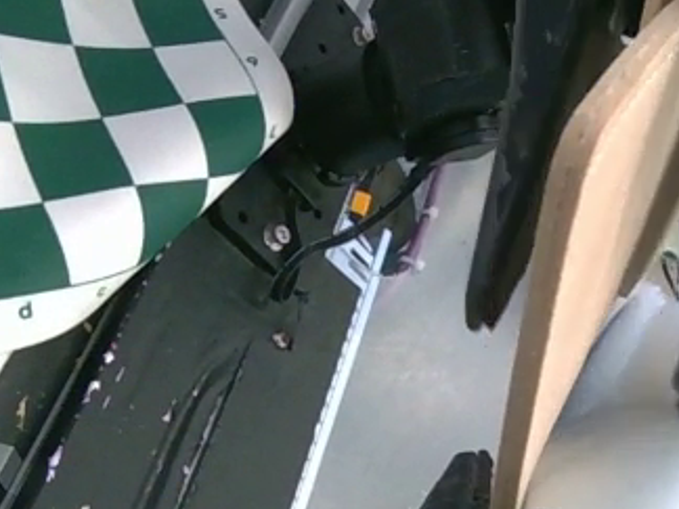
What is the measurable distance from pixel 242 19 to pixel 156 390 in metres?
0.197

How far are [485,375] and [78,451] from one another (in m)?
0.312

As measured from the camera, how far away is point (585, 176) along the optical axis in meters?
0.095

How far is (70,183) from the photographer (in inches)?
15.80

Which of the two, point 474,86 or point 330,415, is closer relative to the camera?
point 474,86

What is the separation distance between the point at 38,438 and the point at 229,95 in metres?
0.179

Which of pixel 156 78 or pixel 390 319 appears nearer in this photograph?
pixel 156 78

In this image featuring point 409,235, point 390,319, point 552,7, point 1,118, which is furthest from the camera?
point 409,235

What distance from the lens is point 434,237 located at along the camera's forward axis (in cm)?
61.1

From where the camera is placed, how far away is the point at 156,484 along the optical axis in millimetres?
400

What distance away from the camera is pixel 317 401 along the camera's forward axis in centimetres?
48.3

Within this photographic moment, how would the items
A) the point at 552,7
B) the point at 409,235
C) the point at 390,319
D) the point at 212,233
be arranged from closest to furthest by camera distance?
the point at 552,7
the point at 212,233
the point at 390,319
the point at 409,235

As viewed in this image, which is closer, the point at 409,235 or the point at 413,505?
the point at 413,505

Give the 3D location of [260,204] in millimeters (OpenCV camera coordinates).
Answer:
(-38, -24, 483)

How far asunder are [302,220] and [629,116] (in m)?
0.408

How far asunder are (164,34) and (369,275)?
0.173 metres

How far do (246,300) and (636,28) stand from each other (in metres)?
0.332

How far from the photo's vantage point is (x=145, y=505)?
1.291 ft

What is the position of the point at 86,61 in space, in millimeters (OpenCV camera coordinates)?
(-108, -83, 438)

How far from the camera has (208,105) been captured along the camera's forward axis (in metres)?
0.445

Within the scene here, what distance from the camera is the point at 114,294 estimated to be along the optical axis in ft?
1.378

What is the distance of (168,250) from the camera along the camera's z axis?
44.4 cm

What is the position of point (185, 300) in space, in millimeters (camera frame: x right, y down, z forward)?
(-69, 23, 441)
